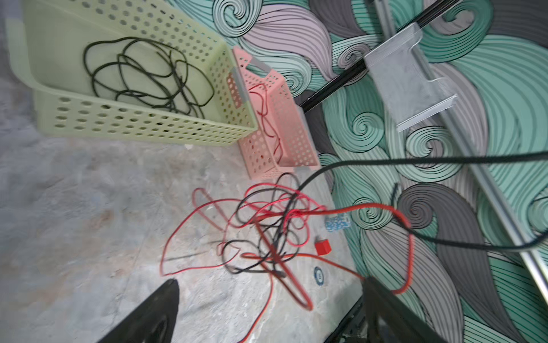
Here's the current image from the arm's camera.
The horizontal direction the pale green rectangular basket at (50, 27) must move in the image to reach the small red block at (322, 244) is right.
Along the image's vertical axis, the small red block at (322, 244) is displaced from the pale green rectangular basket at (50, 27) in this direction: down.
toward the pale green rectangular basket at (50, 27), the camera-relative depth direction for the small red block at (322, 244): closer
